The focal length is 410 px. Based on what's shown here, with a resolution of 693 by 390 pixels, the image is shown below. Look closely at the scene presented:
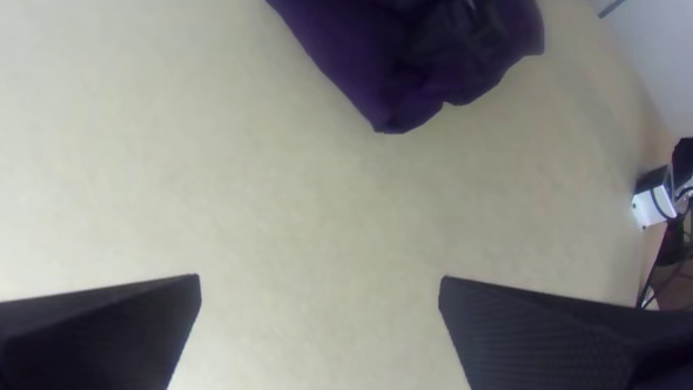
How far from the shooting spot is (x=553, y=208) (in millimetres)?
421

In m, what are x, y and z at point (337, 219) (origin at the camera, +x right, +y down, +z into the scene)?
(-0.007, 0.019, 0.324)

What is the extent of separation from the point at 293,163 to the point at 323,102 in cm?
6.6

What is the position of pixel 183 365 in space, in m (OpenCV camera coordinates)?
(-0.113, 0.122, 0.253)

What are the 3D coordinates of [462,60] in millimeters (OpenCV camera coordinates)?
(111, -126, 359)

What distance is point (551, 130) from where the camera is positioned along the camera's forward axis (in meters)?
0.457

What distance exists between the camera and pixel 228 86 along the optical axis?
322 mm

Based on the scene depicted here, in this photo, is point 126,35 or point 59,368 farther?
point 126,35

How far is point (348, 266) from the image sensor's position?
12.48 inches

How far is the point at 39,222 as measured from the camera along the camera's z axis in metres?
0.238

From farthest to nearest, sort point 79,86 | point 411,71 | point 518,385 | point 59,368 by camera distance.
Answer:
1. point 411,71
2. point 79,86
3. point 518,385
4. point 59,368

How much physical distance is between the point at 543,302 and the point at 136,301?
0.080m

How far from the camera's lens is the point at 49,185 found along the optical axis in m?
0.248

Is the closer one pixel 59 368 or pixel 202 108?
pixel 59 368

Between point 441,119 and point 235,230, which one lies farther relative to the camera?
point 441,119

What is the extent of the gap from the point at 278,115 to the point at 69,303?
286 millimetres

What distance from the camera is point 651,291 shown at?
18.05 inches

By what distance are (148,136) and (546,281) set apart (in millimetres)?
406

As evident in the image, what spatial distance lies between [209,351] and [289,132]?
0.606ft

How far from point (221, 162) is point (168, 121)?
0.055m

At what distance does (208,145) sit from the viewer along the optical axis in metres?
0.303

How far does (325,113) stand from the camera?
34.8cm

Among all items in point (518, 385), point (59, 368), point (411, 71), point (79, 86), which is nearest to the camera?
point (59, 368)
